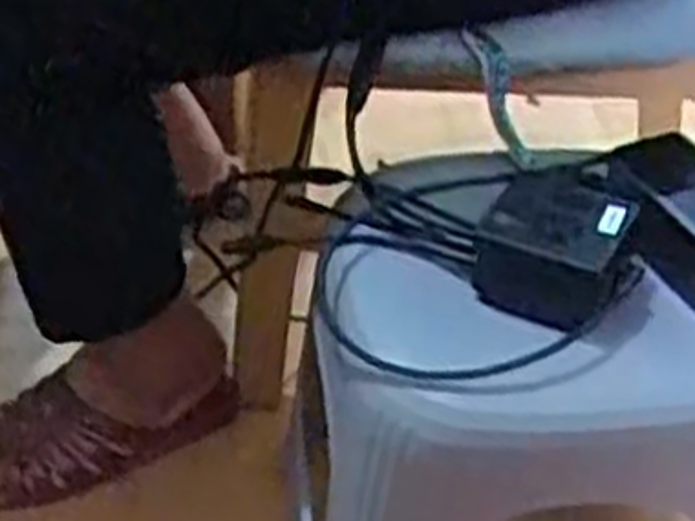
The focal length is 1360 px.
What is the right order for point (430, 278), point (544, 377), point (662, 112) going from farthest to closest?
point (662, 112) → point (430, 278) → point (544, 377)

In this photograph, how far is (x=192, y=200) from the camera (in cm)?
101.9

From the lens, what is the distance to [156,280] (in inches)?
42.28

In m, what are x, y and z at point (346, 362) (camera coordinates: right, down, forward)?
(-0.001, 0.058, 0.767)

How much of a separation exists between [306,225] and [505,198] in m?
0.149

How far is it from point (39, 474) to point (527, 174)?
0.458m

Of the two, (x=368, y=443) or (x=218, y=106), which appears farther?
(x=218, y=106)

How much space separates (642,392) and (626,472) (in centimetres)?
5.2

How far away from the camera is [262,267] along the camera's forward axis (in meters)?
1.058

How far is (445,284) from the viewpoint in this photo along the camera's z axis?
0.809m

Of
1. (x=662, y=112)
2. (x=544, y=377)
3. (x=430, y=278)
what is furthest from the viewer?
(x=662, y=112)

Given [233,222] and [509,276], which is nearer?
[509,276]

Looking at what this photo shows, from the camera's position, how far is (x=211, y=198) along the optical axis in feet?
3.326

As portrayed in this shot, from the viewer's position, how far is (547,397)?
2.390 ft

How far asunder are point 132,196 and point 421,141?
40.9 cm

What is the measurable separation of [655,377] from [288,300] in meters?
0.399

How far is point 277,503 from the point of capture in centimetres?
104.6

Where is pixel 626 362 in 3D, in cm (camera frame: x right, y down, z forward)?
(15.3, 5.6, 74.7)

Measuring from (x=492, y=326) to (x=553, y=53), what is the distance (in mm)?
213

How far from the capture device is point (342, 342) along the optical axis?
769mm

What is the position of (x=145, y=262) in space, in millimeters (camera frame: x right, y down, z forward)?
(-159, 2, 1066)

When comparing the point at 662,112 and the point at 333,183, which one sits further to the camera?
the point at 662,112

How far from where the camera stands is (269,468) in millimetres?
1052
